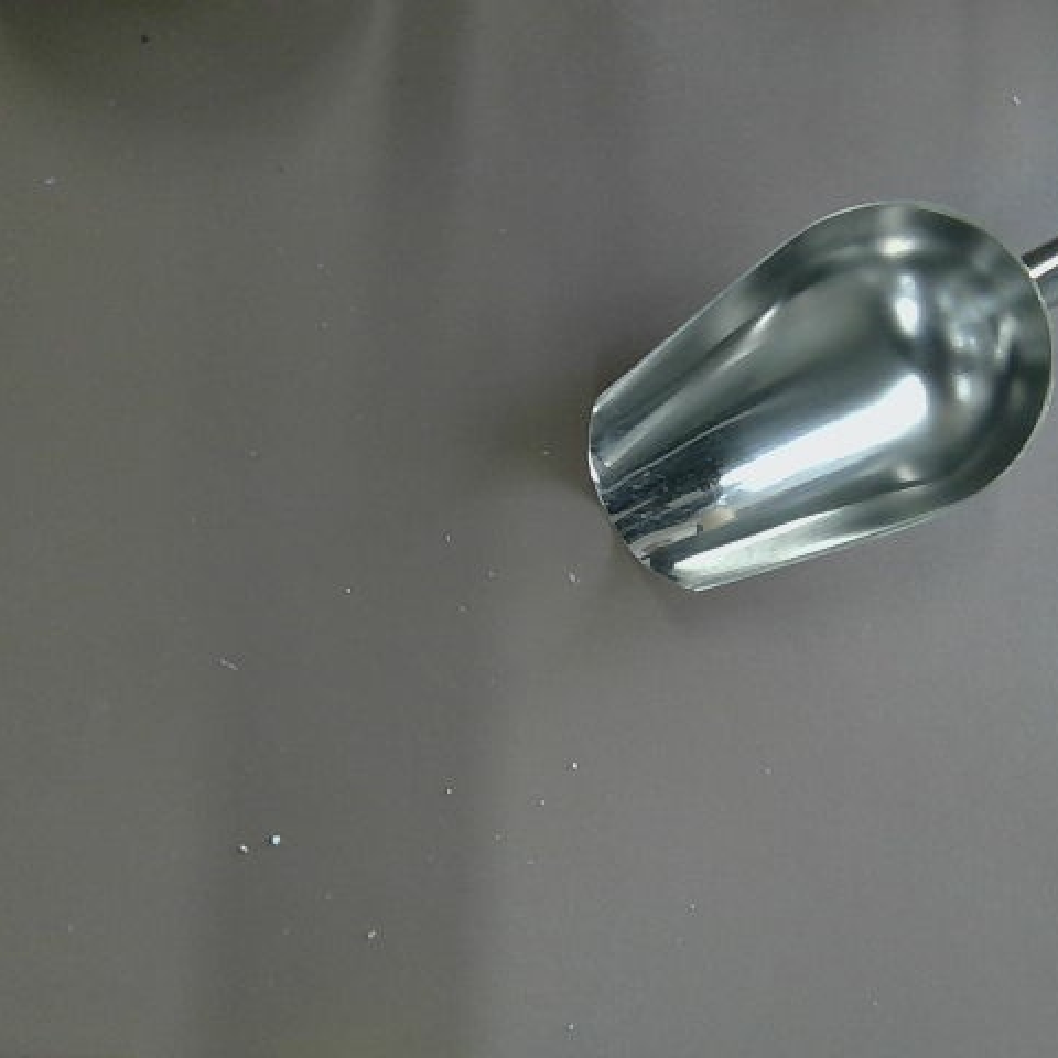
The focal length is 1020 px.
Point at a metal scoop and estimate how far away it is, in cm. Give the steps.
Position in the image: (860, 384)
Opposite edges: (886, 202), (1035, 426)
Apparent size = sqrt((1035 - 886)^2 + (426 - 202)^2) = 269 px
Real size: about 8.2 cm
Depth = focal length * real size / apparent size = 1020 * 8.2 / 269 = 31.1 cm
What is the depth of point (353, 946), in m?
0.34
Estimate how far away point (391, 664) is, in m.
0.34
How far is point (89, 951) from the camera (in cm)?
33.9
